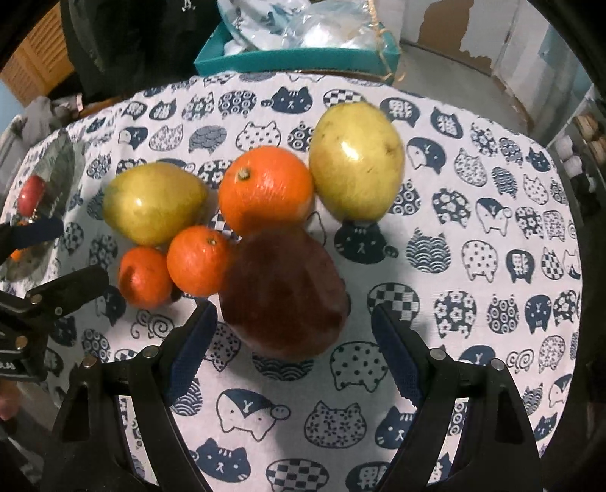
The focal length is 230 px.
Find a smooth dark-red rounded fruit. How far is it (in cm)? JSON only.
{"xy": [283, 296], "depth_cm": 9.0}
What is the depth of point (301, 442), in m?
0.11
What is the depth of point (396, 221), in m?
0.17
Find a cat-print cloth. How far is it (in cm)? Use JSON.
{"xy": [472, 253], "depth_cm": 15.0}
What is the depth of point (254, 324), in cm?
9.3
